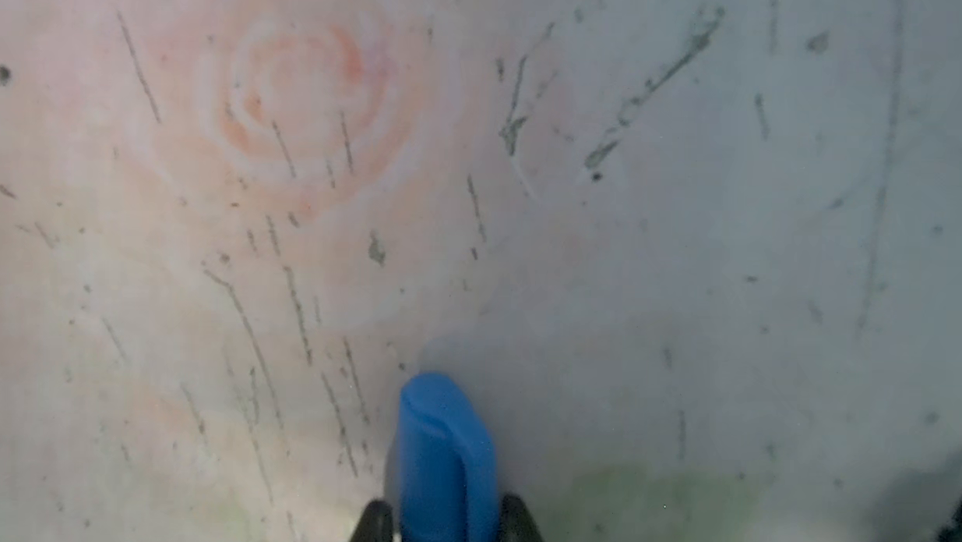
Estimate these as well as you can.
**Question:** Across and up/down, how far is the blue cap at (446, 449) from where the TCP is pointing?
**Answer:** 2 millimetres right, 18 millimetres up.

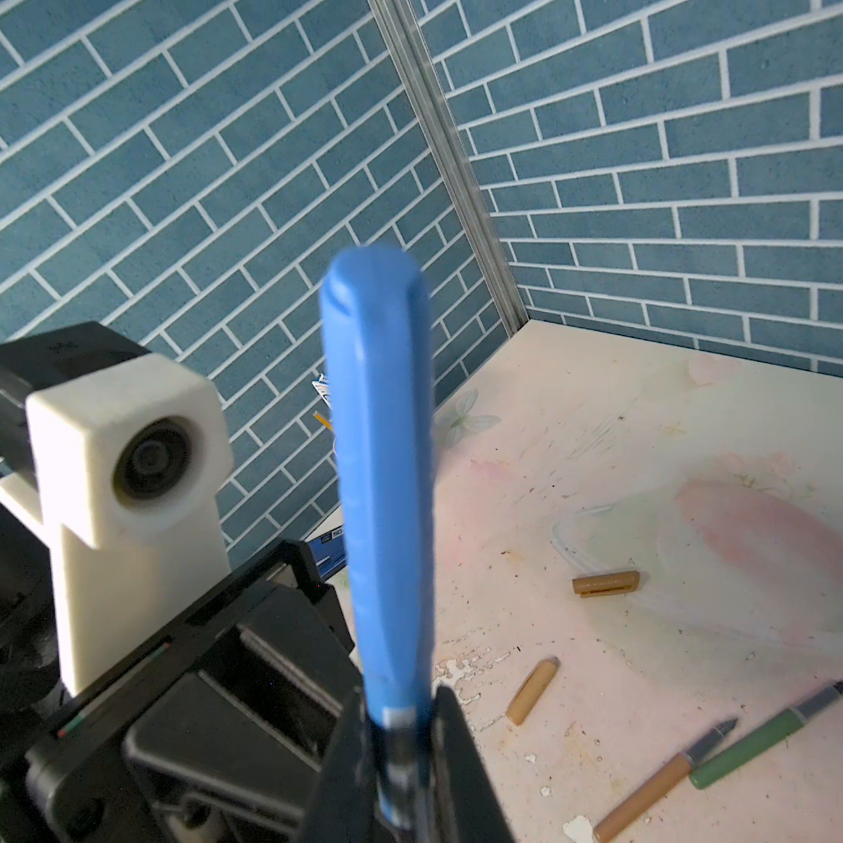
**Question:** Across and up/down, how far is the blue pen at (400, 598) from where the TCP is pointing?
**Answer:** 1 millimetre right, 38 millimetres up.

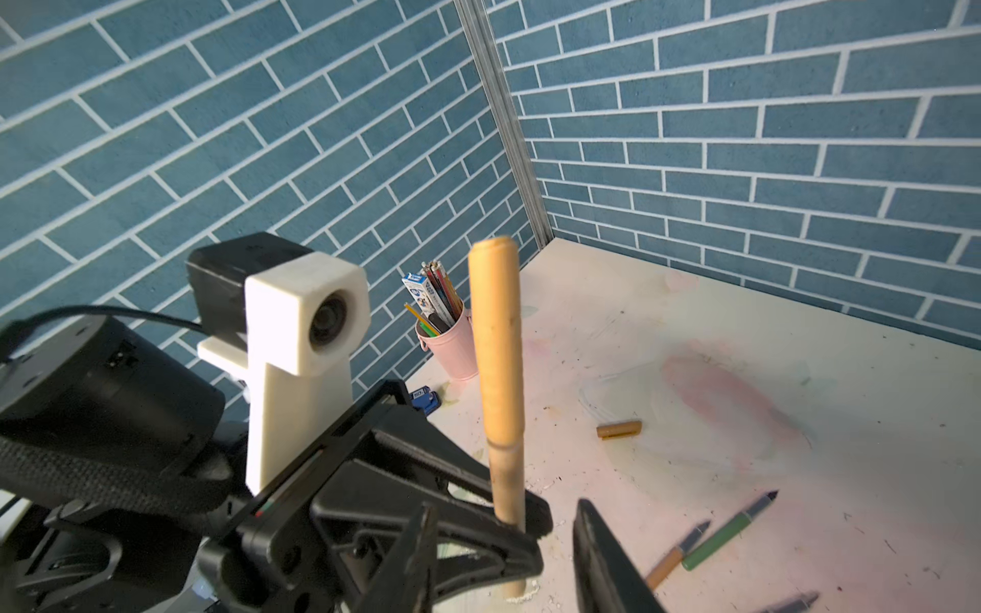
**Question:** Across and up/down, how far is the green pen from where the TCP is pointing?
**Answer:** 230 millimetres right, 252 millimetres down.

